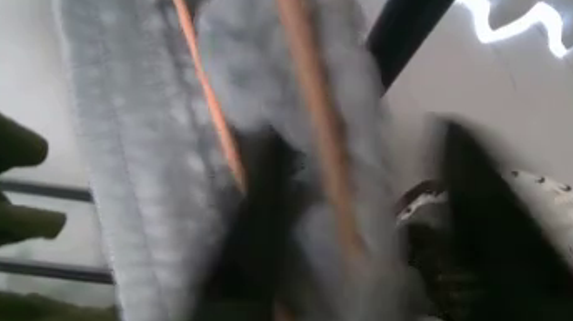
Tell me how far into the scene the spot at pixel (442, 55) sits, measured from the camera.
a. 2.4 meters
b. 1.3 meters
b

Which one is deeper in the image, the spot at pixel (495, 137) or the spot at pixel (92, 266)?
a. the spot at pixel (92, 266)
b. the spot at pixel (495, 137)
b

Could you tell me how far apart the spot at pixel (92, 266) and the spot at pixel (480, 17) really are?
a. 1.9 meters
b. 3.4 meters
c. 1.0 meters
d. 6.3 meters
c

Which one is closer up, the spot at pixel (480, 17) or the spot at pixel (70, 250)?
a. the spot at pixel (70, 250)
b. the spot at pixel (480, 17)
a

